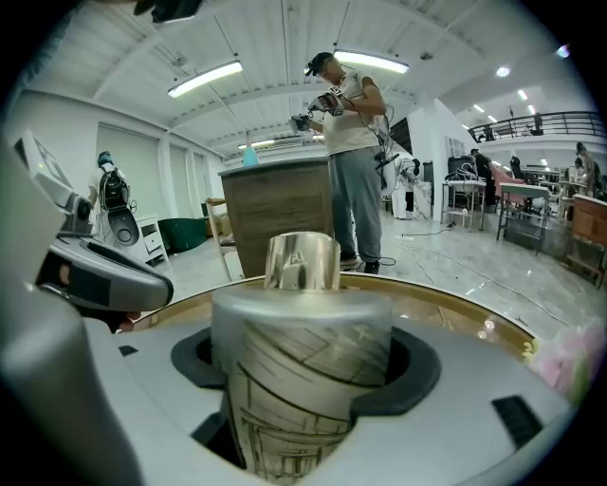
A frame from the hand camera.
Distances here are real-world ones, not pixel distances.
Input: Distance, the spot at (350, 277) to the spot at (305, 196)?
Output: ~45.3 centimeters
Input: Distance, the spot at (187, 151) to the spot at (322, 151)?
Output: ~423.0 centimeters
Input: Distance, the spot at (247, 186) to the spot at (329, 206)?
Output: ~36.8 centimeters
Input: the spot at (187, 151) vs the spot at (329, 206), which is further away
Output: the spot at (187, 151)
